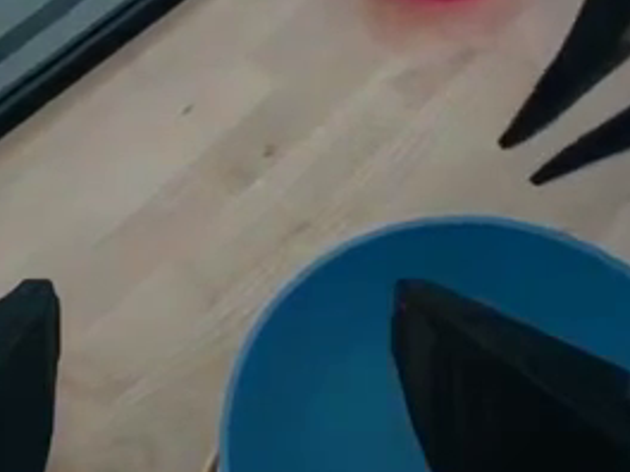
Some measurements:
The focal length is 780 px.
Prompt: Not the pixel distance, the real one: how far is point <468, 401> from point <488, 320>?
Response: 0.010 m.

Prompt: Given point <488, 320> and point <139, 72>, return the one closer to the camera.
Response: Point <488, 320>.

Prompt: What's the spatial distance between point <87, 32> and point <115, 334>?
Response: 0.253 m.

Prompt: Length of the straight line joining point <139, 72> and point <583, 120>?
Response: 0.295 m.

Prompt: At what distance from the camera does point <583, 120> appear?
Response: 0.505 m.

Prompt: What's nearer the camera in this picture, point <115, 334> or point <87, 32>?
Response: Point <115, 334>.

